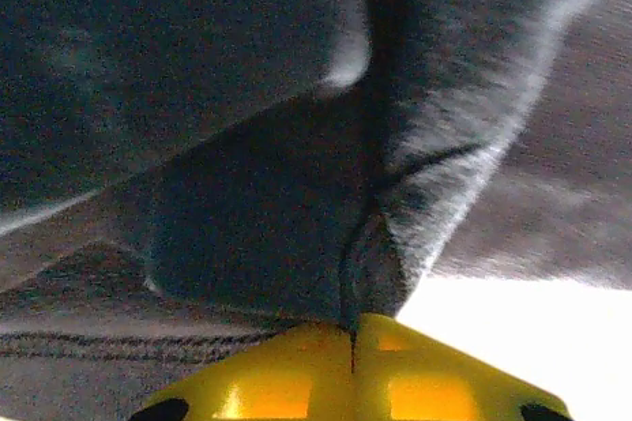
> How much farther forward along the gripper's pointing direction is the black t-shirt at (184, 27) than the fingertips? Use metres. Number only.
0.010
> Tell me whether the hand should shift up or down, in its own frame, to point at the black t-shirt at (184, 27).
up
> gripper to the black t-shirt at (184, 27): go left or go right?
left
